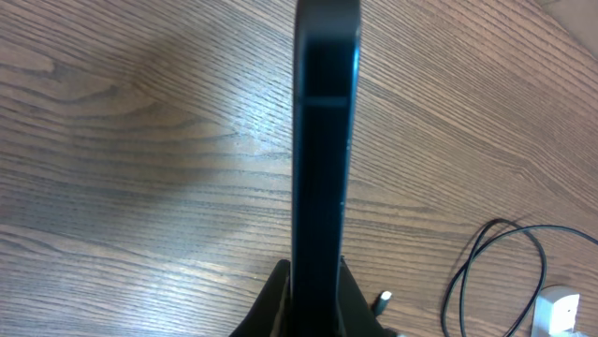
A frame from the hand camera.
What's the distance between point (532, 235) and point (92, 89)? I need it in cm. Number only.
53.8
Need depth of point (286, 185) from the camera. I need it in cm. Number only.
28.3
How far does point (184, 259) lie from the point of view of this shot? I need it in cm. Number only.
26.7
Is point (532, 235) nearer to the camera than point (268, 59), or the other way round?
point (268, 59)
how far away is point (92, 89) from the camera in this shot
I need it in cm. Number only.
21.8
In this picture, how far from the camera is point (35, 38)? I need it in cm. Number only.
20.2
